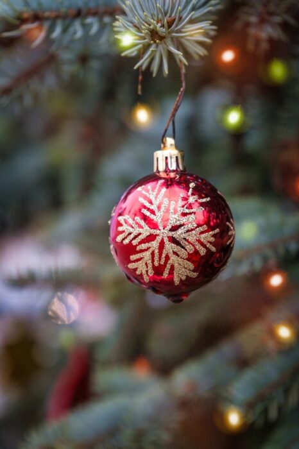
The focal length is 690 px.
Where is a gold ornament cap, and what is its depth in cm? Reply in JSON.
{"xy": [169, 158], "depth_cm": 33.7}
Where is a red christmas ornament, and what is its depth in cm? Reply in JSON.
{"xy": [172, 229], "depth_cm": 31.7}
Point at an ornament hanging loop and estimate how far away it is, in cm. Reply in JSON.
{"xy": [176, 105], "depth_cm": 32.8}
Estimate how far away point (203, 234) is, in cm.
31.9
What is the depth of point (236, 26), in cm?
44.0
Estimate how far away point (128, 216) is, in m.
0.33
